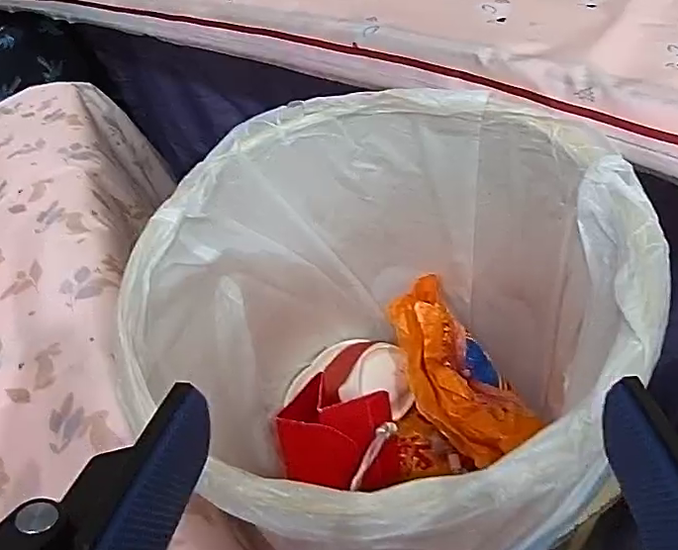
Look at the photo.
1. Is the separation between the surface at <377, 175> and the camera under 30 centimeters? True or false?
false
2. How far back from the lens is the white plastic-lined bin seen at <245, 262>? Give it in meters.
It's 0.354 meters away.
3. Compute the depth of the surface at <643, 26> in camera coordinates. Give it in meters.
It's roughly 0.324 meters from the lens.
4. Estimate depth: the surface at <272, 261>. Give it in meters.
I'd estimate 0.374 meters.
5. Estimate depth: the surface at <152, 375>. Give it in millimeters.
Depth: 258 millimeters.
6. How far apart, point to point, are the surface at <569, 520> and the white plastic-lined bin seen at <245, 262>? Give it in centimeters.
The distance is about 22.4 centimeters.
